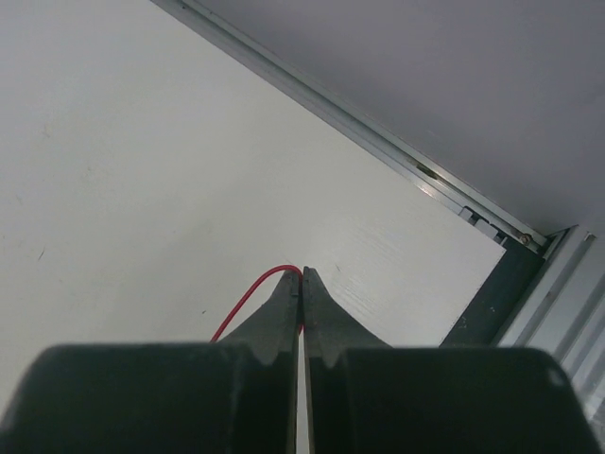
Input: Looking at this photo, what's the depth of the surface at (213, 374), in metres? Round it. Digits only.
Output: 0.03
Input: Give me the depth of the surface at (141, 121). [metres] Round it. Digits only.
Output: 0.38
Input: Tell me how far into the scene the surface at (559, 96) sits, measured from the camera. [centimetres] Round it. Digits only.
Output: 24
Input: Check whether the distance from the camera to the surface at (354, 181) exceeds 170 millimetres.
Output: yep
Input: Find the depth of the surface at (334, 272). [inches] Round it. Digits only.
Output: 13
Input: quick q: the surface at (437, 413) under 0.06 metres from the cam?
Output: yep
